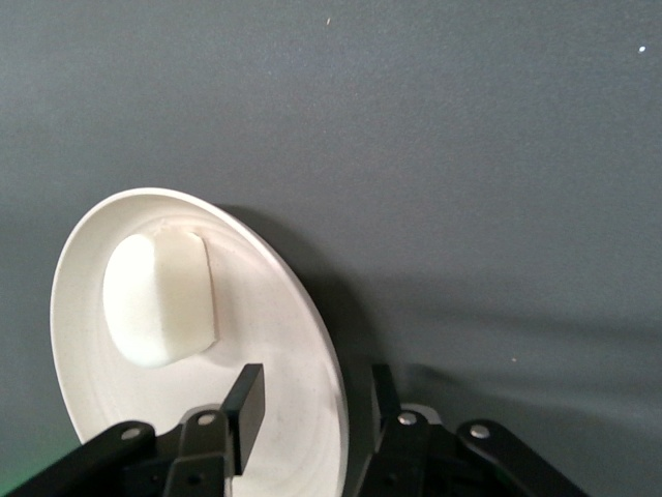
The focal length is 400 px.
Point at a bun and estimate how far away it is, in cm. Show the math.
Location: (157, 300)
Edges: (149, 233), (166, 364)
Apparent size = √((166 − 149)² + (364 − 233)²) = 132 px
True size ≈ 5.9 cm
Depth = focal length × true size ÷ apparent size = 400 × 5.9 ÷ 132 = 17.9 cm
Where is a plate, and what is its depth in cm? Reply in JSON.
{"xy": [280, 311], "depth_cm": 17.8}
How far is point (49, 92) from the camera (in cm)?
24.1
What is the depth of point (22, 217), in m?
0.27
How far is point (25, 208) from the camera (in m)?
0.27
